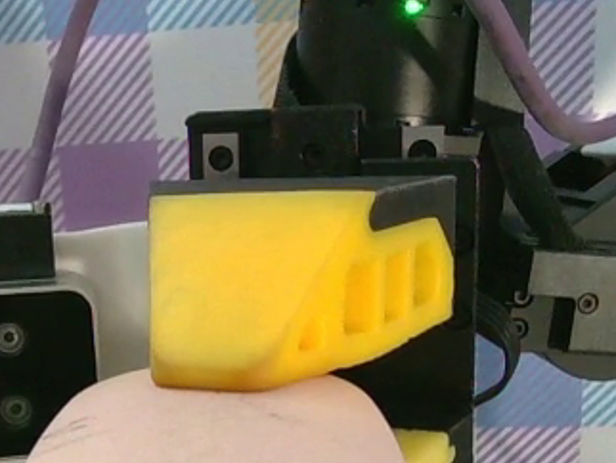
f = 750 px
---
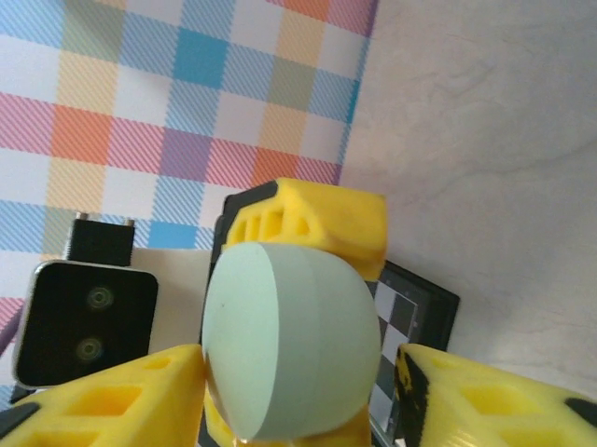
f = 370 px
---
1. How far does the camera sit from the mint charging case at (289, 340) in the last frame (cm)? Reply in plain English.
About 6.6 cm.
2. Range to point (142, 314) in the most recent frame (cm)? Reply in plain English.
It's 13.6 cm away.
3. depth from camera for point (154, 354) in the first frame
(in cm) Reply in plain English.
Approximately 9.5 cm.
